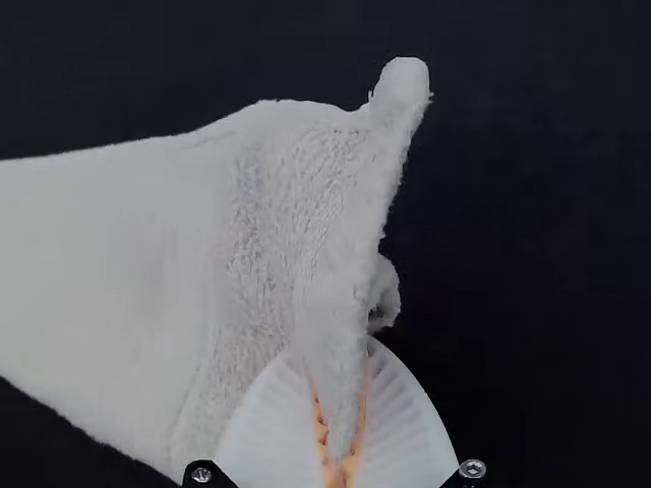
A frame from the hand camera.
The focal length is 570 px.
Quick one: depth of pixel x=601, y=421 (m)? About 0.152 meters.
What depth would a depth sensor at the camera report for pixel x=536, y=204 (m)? About 0.179 meters.
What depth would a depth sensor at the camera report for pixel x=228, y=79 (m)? About 0.235 meters.
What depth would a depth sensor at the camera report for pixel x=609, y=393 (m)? About 0.154 meters.
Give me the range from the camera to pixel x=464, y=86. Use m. About 0.200 meters.
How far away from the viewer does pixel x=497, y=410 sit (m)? About 0.163 meters.
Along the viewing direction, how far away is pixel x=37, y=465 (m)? About 0.202 meters.
